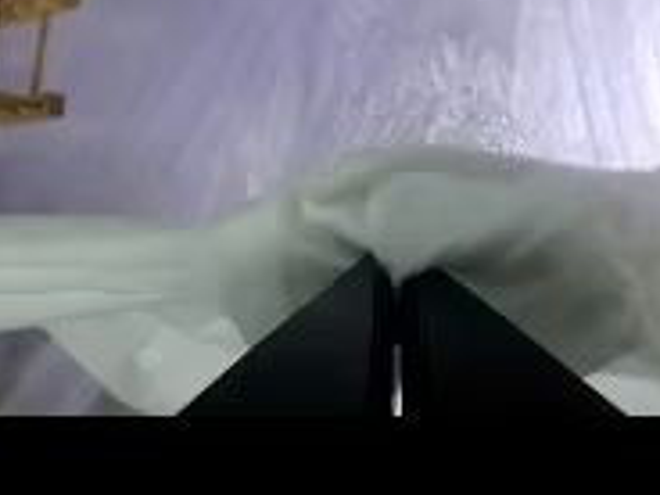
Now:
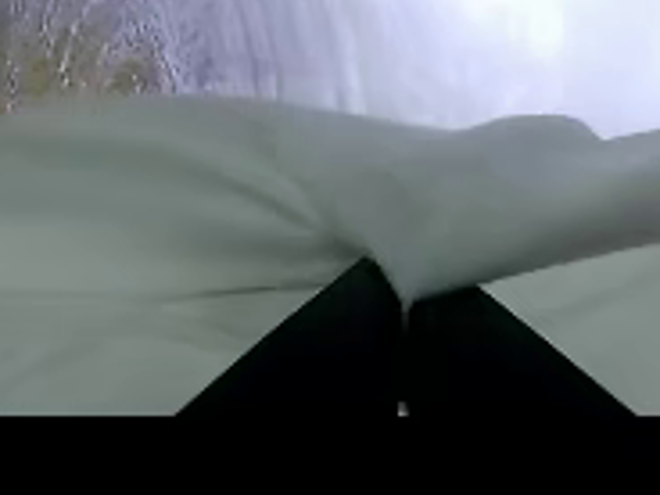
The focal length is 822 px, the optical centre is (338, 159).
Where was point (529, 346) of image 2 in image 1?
on the gripper
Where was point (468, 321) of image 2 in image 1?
on the gripper
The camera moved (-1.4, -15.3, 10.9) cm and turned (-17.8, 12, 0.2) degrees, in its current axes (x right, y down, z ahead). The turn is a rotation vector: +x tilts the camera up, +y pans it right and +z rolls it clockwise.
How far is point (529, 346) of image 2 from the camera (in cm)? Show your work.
Match in image 1: it moves with the camera, so can't triangulate
Depth ~ 12.3 cm
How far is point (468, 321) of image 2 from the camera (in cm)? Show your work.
Match in image 1: it moves with the camera, so can't triangulate
Depth ~ 13.3 cm
